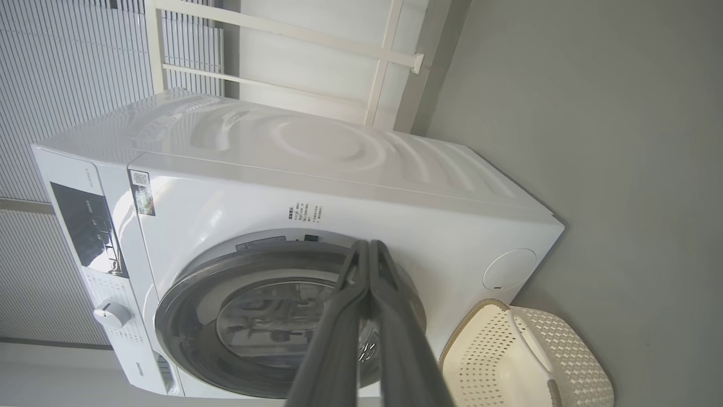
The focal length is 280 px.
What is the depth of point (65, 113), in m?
1.187
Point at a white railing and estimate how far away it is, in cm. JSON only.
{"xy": [375, 52], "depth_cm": 116.1}
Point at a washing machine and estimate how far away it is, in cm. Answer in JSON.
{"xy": [219, 194], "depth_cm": 38.2}
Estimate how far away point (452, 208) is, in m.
0.451
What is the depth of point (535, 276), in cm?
57.0
